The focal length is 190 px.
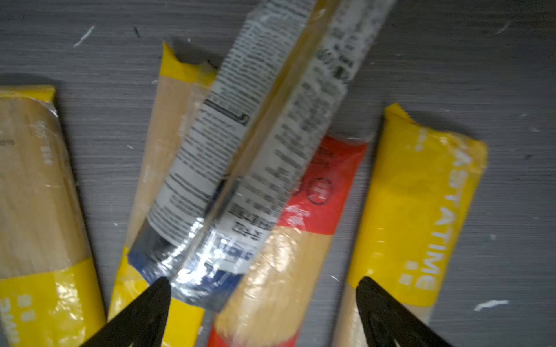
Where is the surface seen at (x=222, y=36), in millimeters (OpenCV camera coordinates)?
(-36, -106, 159)

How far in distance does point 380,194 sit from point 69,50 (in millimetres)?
279

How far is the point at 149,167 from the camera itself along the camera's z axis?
14.9cm

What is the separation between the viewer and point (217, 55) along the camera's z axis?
0.527ft

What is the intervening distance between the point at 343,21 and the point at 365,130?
82 mm

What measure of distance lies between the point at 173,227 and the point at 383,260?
0.170m

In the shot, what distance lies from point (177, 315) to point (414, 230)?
8.27 inches

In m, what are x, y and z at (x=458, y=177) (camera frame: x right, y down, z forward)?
(0.151, 0.002, 0.154)

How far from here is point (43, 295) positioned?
16.3 cm

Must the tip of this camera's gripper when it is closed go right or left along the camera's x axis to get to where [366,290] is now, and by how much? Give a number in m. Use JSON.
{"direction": "right", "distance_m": 0.046}

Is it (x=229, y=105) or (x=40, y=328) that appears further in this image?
(x=40, y=328)

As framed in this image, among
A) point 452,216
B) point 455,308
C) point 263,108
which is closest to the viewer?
point 263,108

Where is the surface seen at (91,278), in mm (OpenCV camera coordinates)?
(-162, 90, 181)

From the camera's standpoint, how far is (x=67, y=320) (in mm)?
171

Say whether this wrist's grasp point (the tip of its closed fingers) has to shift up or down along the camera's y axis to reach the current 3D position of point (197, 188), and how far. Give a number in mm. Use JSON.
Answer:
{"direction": "up", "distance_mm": 42}

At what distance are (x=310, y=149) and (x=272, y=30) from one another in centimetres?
7.5

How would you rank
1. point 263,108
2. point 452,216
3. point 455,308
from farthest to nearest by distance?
1. point 455,308
2. point 452,216
3. point 263,108

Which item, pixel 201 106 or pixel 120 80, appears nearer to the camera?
pixel 201 106

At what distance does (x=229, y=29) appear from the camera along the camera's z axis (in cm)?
15.8

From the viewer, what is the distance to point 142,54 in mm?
159

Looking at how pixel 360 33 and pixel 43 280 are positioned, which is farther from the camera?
pixel 43 280

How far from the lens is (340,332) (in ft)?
0.623

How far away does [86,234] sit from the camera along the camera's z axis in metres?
0.181

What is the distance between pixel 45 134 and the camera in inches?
5.99

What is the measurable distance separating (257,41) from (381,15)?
87 millimetres

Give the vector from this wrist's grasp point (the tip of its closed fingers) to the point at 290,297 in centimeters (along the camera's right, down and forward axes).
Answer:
(2.2, 4.9, 7.6)

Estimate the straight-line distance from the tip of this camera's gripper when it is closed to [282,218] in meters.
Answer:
0.064
